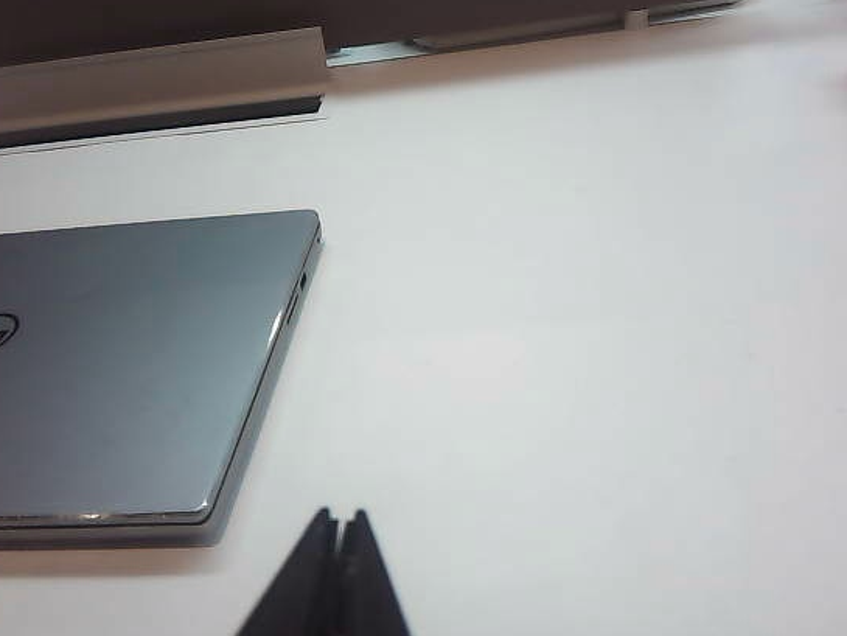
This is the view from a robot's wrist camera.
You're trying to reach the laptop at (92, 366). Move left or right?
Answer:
left
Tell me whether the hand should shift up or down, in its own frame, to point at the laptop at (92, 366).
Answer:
down
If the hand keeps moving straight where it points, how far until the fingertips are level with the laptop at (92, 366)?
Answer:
0.201 m
